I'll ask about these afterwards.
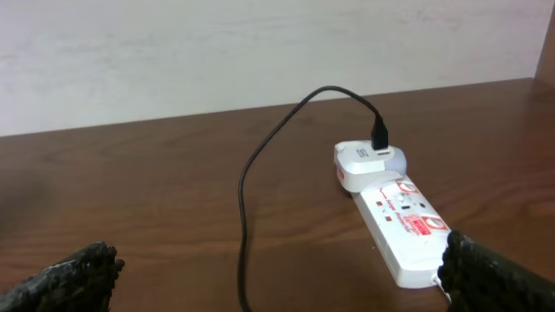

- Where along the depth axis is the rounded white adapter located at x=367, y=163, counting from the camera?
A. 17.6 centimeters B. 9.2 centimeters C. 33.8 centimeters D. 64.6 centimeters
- C.
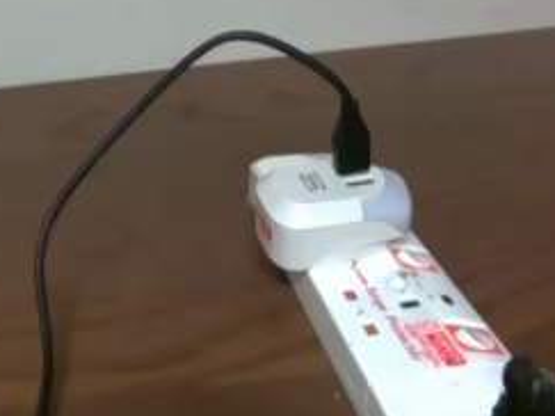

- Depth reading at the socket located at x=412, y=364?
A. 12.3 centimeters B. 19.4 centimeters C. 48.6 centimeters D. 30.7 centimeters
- D.
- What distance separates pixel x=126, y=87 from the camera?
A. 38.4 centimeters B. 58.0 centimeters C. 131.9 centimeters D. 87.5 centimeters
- B.
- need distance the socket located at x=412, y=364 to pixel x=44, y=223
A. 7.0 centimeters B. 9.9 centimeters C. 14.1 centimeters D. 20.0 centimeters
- D.
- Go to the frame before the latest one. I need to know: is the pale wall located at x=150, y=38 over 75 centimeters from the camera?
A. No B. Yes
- A.
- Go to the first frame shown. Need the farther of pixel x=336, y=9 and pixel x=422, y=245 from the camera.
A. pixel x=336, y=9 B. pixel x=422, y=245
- A.
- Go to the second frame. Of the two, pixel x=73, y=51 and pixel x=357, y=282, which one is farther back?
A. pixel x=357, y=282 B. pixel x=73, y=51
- B.
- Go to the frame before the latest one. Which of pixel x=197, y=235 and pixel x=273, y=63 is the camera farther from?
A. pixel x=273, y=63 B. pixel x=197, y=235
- A.
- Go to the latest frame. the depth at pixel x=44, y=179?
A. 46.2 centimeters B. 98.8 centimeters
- A.
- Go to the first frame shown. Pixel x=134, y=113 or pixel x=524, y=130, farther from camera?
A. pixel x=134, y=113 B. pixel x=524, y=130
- A.
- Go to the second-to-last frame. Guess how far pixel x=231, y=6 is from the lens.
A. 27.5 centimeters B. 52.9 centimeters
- B.
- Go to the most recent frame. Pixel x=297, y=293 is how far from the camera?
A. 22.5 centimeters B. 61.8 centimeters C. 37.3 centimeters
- C.
